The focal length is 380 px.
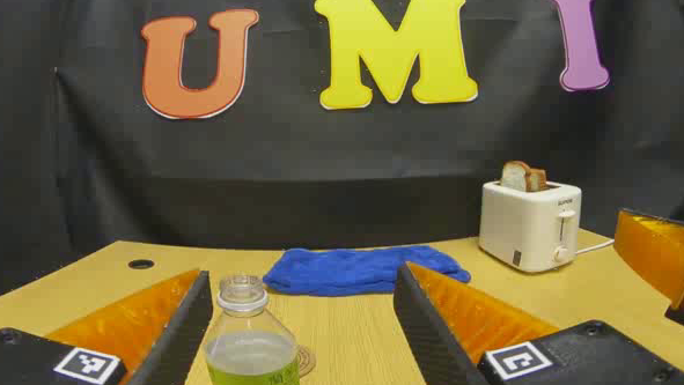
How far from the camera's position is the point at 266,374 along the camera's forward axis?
170 millimetres

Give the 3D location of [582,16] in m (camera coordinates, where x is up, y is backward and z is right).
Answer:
(0.437, -0.668, 0.614)

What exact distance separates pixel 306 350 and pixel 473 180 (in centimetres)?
51.8

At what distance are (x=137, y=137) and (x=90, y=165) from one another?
165mm

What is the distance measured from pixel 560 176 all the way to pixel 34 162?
4.079 feet

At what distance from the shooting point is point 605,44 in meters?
0.671

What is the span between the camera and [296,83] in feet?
2.256

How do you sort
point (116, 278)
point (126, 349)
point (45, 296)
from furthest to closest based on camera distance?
1. point (116, 278)
2. point (45, 296)
3. point (126, 349)

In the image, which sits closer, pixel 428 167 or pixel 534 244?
pixel 534 244

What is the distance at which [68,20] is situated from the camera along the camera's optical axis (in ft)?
2.210

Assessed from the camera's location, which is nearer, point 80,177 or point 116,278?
point 116,278

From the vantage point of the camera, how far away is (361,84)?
68.1cm

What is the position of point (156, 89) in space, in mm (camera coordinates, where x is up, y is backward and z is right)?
(245, -708, -407)

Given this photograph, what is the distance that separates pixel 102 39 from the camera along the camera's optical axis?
27.17 inches

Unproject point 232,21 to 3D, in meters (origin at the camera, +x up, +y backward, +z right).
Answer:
(0.409, -0.681, -0.232)

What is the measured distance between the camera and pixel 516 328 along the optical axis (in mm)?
102

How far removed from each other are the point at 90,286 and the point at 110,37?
657mm

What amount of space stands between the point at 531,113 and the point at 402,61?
0.317 metres

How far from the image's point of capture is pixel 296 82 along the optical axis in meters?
0.687

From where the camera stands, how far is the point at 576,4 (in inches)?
26.09

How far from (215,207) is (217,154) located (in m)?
0.125

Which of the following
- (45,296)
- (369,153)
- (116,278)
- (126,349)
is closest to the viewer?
(126,349)

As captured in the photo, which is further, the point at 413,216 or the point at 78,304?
the point at 413,216
